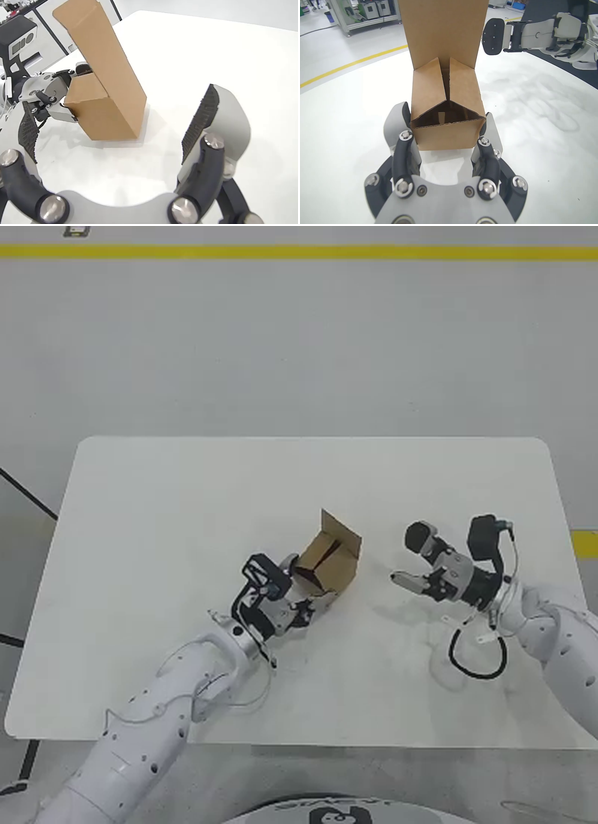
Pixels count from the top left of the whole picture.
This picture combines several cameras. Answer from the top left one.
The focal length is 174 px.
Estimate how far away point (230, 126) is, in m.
0.080
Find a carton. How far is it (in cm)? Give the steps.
Position in the image: (107, 88)
Opposite edges: (59, 5), (124, 140)
Span in pixels = √((124 − 59)² + (140 − 5)²) = 150 px
Actual span ≈ 18.3 cm
Distance = focal length × actual span ÷ span in pixels = 174 × 18.3 ÷ 150 = 21.2 cm
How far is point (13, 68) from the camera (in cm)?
31.1
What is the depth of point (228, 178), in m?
0.078
